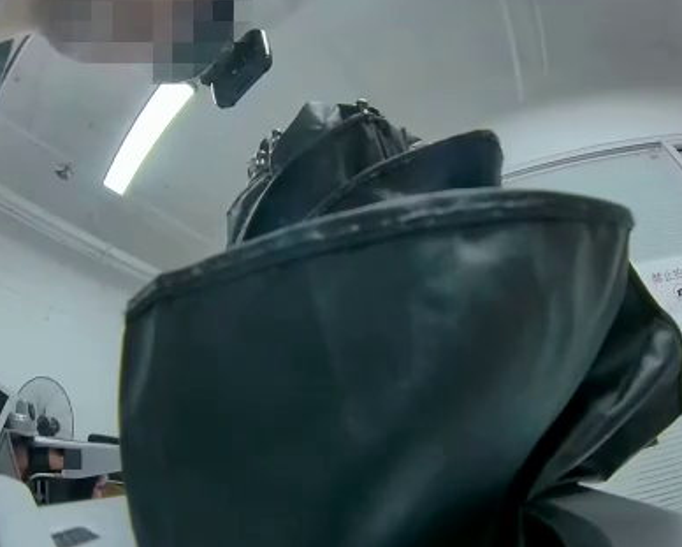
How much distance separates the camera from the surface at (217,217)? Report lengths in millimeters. 2610
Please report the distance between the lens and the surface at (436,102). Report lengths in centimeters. 171.1
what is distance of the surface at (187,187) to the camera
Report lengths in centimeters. 235.4
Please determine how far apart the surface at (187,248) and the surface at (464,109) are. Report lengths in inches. 107.8
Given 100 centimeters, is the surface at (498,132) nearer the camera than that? Nope
